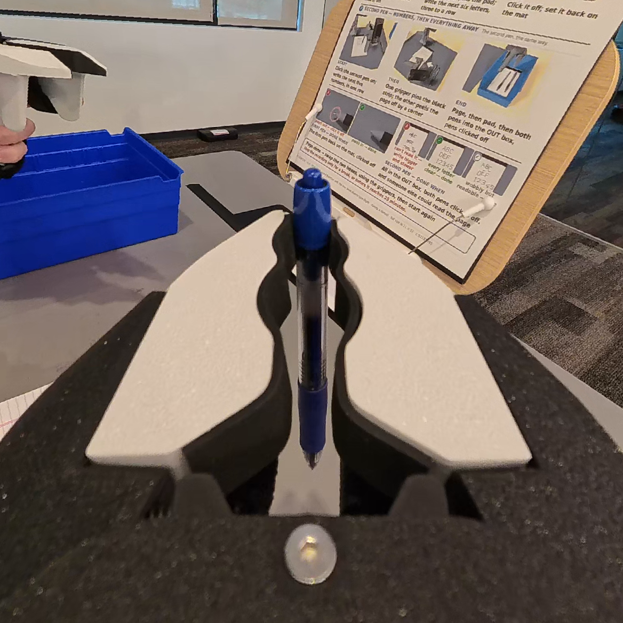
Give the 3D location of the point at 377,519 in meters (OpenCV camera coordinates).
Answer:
(0.008, 0.024, 0.056)

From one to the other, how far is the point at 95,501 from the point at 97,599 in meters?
0.014

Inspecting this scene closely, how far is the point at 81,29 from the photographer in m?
2.338

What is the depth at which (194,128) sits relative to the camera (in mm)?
3086

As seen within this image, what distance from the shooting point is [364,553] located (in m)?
0.053

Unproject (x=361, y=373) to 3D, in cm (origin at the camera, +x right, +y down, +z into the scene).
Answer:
(0.9, 1.0, 7.8)

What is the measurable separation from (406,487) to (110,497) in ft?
0.130

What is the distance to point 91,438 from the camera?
0.068m

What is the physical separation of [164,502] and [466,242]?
1.113ft

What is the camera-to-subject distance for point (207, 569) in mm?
52

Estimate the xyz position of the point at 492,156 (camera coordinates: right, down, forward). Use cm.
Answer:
(15.0, -13.0, 33.8)

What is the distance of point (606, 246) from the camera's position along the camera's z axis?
2.376 m

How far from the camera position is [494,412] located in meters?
0.072

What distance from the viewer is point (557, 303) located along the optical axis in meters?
1.882

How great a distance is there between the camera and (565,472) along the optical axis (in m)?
0.065
